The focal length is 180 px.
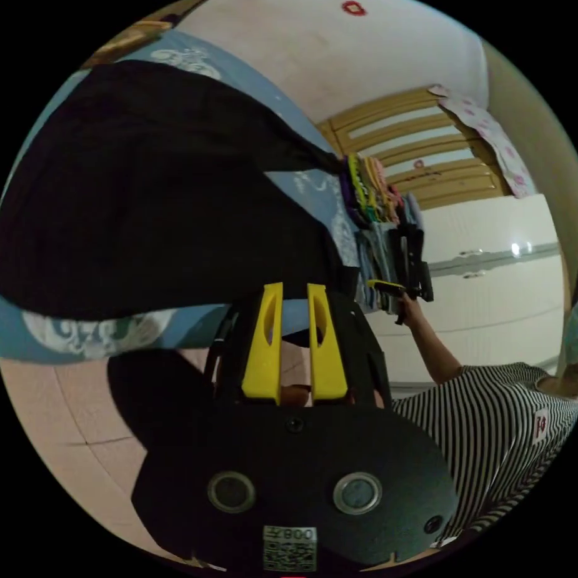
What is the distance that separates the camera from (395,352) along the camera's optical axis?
237.7 cm

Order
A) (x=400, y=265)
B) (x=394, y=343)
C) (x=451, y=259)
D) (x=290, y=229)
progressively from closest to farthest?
(x=290, y=229) → (x=400, y=265) → (x=451, y=259) → (x=394, y=343)

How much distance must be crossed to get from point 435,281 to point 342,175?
1718 millimetres

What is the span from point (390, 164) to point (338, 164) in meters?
1.740

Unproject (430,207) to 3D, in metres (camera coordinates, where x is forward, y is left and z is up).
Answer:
(1.692, -1.818, 1.068)

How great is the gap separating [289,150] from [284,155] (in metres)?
0.060

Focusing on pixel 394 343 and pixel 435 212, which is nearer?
pixel 435 212

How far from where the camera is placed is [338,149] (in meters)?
2.343

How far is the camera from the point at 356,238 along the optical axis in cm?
112.4

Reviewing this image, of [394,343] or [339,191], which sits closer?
[339,191]

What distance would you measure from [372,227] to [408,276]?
386 millimetres

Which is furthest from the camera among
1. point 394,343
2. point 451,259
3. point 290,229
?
point 394,343

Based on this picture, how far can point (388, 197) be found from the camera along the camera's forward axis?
93.5cm

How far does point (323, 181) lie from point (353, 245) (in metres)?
0.441

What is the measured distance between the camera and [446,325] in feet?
5.453

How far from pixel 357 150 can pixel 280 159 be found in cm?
264.3

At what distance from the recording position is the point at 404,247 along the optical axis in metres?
0.896

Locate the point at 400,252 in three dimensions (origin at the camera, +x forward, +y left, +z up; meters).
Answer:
(0.913, -0.665, 0.220)

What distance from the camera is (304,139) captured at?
645 mm

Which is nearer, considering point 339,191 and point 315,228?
point 315,228

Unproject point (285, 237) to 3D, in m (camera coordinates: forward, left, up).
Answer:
(0.473, 0.009, 0.141)

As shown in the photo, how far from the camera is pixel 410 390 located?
7.447ft

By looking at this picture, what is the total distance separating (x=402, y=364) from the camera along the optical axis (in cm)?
231.9
